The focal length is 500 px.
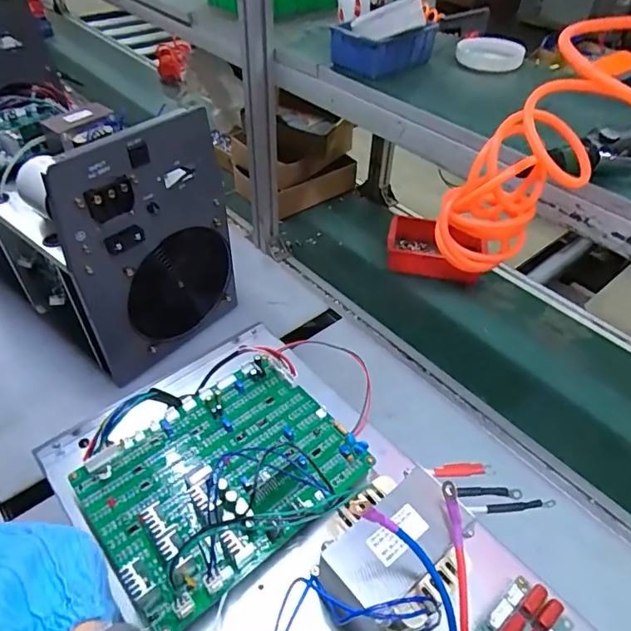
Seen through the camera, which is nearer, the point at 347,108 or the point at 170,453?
the point at 170,453

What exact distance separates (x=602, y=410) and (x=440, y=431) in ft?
0.967

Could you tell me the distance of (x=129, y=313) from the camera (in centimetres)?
74.6

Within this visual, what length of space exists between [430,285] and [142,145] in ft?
1.968

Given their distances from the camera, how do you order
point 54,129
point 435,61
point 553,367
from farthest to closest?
point 553,367
point 435,61
point 54,129

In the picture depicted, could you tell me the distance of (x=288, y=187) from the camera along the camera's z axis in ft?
3.549

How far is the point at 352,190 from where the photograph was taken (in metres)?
1.218

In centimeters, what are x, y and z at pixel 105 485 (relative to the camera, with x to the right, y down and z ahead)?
(-17.4, 14.1, 41.7)

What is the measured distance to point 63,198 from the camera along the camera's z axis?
23.03 inches

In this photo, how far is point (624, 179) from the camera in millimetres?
529

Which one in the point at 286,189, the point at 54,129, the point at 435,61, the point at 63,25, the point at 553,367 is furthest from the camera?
the point at 63,25

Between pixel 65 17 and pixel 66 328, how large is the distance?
1.519 m

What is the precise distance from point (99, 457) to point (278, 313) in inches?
21.60

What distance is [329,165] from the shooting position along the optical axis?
3.780 ft

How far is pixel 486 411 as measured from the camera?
798 millimetres

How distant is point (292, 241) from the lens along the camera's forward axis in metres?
1.063

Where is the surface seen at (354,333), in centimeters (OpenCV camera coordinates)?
(7.1, 3.3, 90.5)

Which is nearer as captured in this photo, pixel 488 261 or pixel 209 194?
pixel 488 261

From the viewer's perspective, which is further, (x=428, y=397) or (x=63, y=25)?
(x=63, y=25)

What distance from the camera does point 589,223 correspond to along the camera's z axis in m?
0.547

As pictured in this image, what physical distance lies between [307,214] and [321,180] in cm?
8.3

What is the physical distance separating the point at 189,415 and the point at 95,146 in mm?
324

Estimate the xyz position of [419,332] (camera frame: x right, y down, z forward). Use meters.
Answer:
(0.192, 0.032, 0.926)
